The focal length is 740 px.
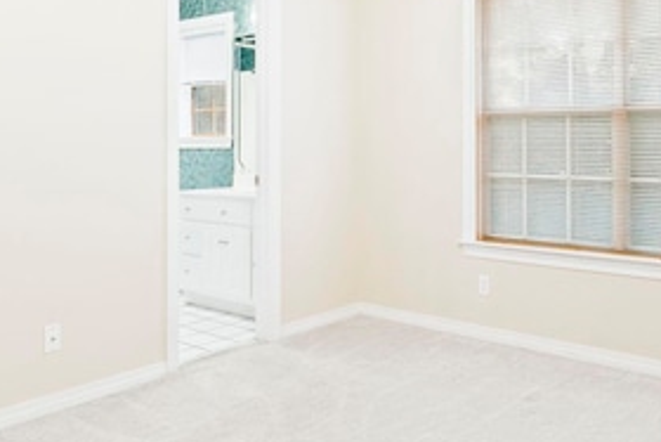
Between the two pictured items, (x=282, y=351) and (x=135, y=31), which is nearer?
(x=135, y=31)

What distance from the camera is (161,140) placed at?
12.6 ft

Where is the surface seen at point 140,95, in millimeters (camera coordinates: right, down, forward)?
(-955, -642, 3741)

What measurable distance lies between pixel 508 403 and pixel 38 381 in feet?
6.94

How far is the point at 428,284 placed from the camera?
189 inches

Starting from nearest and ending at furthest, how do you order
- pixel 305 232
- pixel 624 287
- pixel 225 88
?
pixel 624 287
pixel 305 232
pixel 225 88

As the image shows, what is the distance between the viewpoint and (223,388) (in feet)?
12.4

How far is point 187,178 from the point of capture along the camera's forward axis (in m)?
6.37

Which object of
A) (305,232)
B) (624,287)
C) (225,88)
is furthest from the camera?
(225,88)

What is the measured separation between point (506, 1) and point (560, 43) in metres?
0.45

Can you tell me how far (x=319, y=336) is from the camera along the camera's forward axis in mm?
4676

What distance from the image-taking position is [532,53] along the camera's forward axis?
4.24 meters

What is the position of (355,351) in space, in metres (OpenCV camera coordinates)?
(0.15, 0.72, 4.35)

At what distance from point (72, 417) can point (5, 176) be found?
3.58 feet

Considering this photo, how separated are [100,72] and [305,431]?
6.26 feet

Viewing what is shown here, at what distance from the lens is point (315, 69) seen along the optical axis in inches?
187

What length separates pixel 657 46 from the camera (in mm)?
3729

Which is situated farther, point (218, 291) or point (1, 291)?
point (218, 291)

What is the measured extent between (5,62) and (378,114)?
2.45 m

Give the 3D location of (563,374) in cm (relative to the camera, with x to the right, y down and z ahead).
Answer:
(119, 77, 386)

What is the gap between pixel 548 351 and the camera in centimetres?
423

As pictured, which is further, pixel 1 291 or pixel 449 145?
pixel 449 145

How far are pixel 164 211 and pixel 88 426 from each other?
109cm
